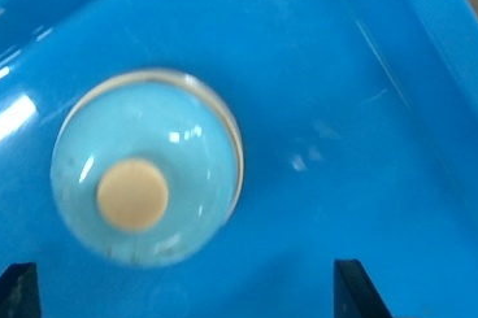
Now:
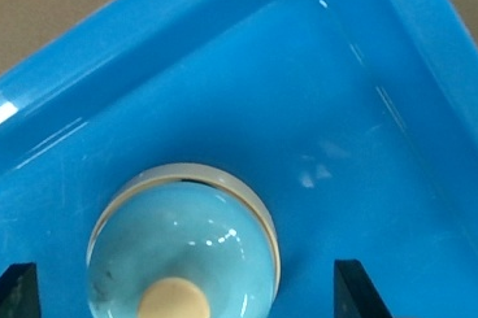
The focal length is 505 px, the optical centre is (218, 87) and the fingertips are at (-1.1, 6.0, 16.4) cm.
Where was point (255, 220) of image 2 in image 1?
[222, 124]
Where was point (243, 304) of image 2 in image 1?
[203, 195]
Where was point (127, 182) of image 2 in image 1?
[96, 86]
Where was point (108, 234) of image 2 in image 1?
[72, 127]
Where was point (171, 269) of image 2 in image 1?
[132, 154]
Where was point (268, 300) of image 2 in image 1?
[229, 195]
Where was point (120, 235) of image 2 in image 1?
[84, 127]
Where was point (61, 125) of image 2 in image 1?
[25, 29]
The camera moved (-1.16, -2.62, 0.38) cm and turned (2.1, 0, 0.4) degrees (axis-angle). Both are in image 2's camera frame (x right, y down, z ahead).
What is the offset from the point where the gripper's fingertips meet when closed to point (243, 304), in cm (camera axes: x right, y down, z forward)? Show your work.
Same point in image 1: (203, 195)
Lens distortion: small
With the camera's turn undone = (203, 195) rotated by (-2.1, 0, -0.4) degrees = (204, 215)
Shift in y = 215 - 304 = -89 px
Pixels from centre = 215 - 87 = 128 px
Depth = (focal length · move down - pixels from centre · move ahead) / shift = (505 · (-2.62) - 128 · 0.38) / (-89) = (-1323.1 - 48.64) / (-89) = -1371.74 / (-89) = 15.4 cm
Right of the camera = (x - centre x) · depth / focal length = (243 - 218) · 15.4 / 505 = 0.8 cm
Down from the camera = (y - centre y) · depth / focal length = (304 - 87) · 15.4 / 505 = 6.6 cm
From the fingertips = (right, down, depth) - fingertips = (0.8, 6.6, 15.4) - (-1.1, 6.0, 16.4) = (1.9, 0.6, -1.0) cm
Between the fingers? yes
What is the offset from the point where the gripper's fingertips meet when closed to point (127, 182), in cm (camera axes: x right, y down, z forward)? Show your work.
Same point in image 1: (96, 86)
Lens distortion: small
With the camera's turn undone = (96, 86) rotated by (-2.1, 0, -0.4) degrees = (96, 105)
Shift in y = 105 - 182 = -77 px
Pixels from centre = 105 - 87 = 18 px
Depth = (focal length · move down - pixels from centre · move ahead) / shift = (505 · (-2.62) - 18 · 0.38) / (-77) = (-1323.1 - 6.84) / (-77) = -1329.94 / (-77) = 17.3 cm
Right of the camera = (x - centre x) · depth / focal length = (127 - 218) · 17.3 / 505 = -3.1 cm
Down from the camera = (y - centre y) · depth / focal length = (182 - 87) · 17.3 / 505 = 3.3 cm
From the fingertips = (right, down, depth) - fingertips = (-3.1, 3.3, 17.3) - (-1.1, 6.0, 16.4) = (-2.0, -2.7, 0.9) cm
Between the fingers? no
